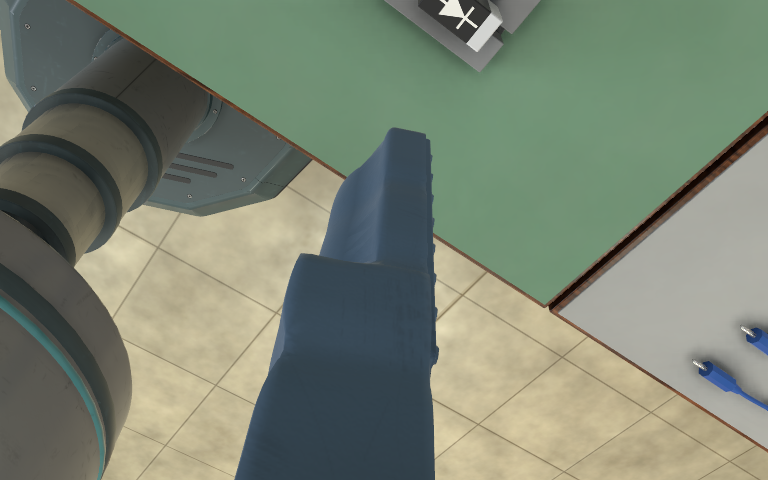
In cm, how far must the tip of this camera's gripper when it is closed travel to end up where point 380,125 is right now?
24.1

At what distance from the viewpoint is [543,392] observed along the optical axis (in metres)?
1.602

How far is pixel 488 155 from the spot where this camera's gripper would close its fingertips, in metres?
0.251

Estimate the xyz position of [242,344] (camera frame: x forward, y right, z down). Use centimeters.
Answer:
(156.2, -33.7, 24.9)

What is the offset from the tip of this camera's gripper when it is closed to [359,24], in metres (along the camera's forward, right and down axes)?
(0.202, -0.021, -0.106)

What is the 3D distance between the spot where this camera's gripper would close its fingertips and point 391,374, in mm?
76

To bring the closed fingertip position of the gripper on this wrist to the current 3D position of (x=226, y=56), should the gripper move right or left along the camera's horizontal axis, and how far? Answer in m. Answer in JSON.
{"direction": "left", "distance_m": 0.095}

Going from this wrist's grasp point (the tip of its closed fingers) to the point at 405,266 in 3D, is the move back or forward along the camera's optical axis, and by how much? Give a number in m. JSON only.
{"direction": "back", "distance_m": 0.051}

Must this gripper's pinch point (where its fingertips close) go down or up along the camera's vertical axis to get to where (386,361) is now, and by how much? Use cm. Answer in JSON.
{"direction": "down", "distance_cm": 2.5}

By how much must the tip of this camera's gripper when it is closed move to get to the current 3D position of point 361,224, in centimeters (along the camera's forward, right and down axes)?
(-3.5, -1.1, 0.7)

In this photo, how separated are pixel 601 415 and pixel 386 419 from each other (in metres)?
1.709

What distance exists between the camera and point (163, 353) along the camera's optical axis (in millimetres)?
1591

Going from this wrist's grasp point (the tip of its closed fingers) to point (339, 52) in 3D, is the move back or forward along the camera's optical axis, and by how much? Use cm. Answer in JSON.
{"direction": "forward", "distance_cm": 21.1}

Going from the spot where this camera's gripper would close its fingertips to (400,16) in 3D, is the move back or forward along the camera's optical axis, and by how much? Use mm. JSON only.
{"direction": "forward", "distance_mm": 198}

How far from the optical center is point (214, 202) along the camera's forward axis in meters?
1.110

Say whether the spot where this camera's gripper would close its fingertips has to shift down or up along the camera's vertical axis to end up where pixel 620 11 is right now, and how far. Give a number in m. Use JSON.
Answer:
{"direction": "up", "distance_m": 0.109}

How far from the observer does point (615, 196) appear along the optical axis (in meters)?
0.403

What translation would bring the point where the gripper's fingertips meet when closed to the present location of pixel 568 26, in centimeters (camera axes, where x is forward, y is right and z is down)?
(19.7, 9.0, -10.3)

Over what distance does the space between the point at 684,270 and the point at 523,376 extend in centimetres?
119.3

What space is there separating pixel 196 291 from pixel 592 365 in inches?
36.76
